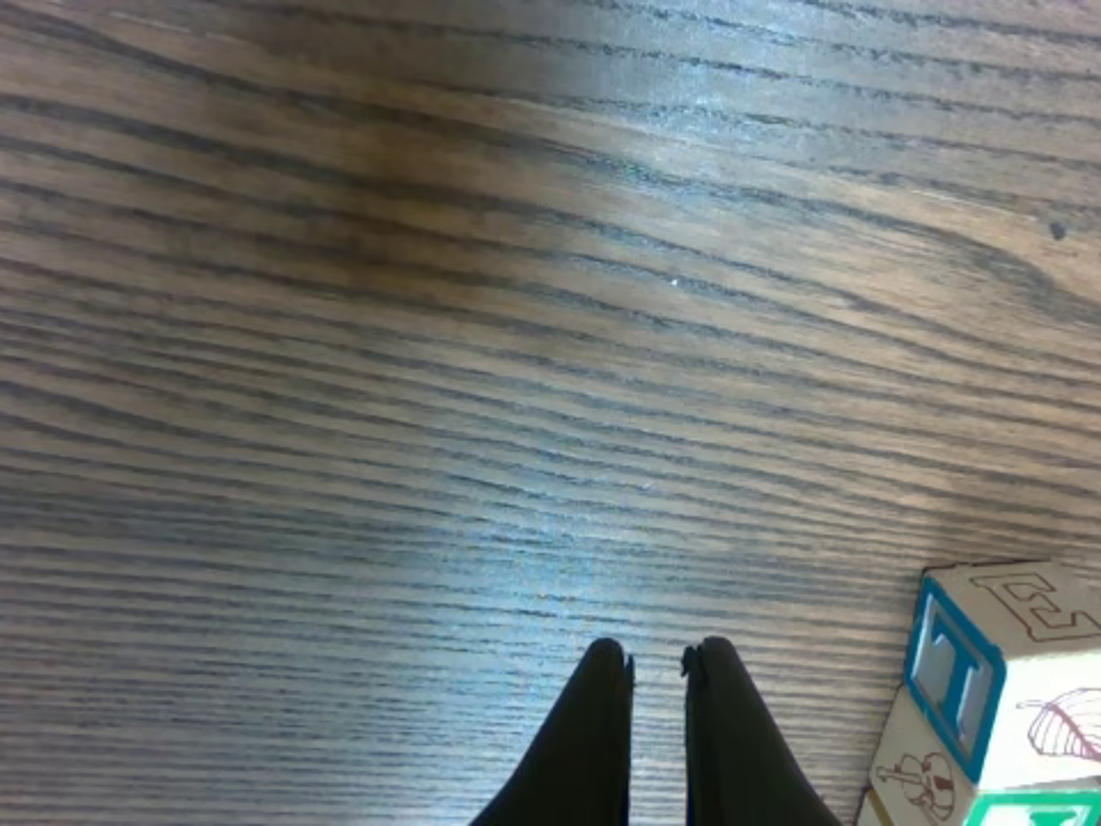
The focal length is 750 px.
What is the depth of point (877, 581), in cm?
15.2
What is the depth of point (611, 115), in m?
0.11
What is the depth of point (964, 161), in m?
0.12
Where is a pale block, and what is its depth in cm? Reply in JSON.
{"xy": [1031, 664], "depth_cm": 12.7}
